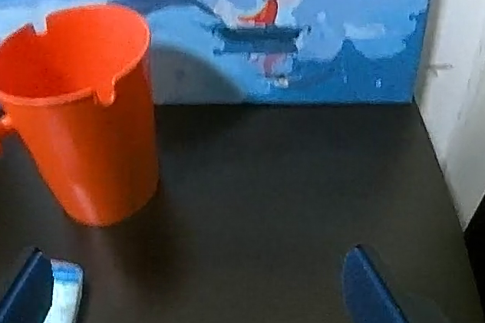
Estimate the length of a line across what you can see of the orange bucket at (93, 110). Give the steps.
Physical span ≈ 16.8 cm
Edges: (59, 10), (72, 216)
Span in the image = √((72 - 59)² + (216 - 10)²) = 206 px
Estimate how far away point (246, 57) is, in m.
0.45
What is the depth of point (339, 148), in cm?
42.7
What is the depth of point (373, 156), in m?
0.42
